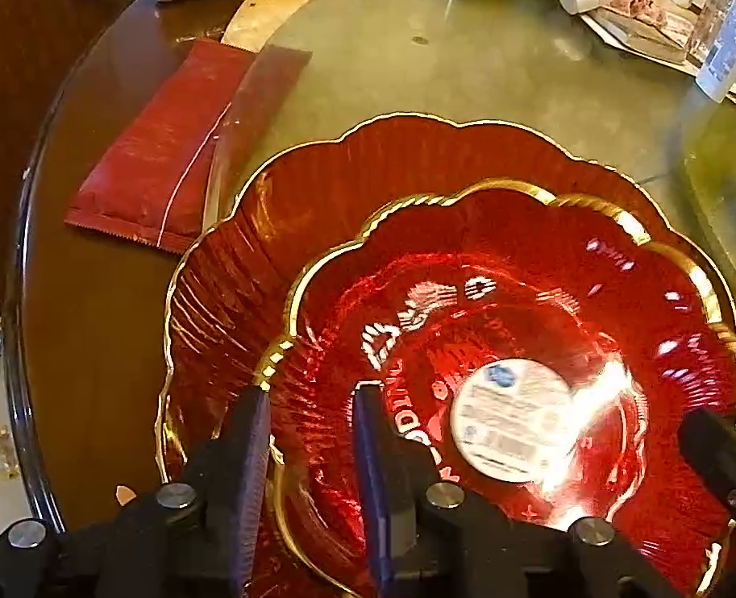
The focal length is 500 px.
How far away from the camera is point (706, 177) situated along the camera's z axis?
317 mm

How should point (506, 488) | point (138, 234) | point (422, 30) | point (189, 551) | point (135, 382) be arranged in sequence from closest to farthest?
point (189, 551) < point (506, 488) < point (135, 382) < point (138, 234) < point (422, 30)

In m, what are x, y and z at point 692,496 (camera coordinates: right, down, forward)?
(0.119, 0.072, 0.141)

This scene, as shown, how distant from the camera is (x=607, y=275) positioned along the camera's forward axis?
0.587ft

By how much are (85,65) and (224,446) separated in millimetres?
345

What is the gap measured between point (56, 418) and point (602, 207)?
0.779ft

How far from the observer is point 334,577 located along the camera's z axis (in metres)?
0.115

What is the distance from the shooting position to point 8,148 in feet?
2.720

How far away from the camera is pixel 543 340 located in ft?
0.587

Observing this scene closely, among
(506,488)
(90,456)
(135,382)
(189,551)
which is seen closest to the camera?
(189,551)

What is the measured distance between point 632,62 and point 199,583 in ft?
1.746

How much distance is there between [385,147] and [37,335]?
0.174 metres

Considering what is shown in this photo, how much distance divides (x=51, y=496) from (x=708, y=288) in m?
0.270

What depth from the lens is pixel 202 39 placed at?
33.6 centimetres

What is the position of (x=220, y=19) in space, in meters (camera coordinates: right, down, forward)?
(-0.119, -0.235, 0.357)

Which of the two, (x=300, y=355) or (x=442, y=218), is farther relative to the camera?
(x=442, y=218)

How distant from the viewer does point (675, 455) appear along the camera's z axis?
15.2 centimetres

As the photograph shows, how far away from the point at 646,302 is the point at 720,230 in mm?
188

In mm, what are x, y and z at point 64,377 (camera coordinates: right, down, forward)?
(-129, 36, 184)

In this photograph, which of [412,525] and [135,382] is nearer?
[412,525]

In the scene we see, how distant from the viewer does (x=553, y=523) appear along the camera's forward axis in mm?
147

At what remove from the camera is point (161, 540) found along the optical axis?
0.065 metres

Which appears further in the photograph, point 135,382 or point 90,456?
point 135,382
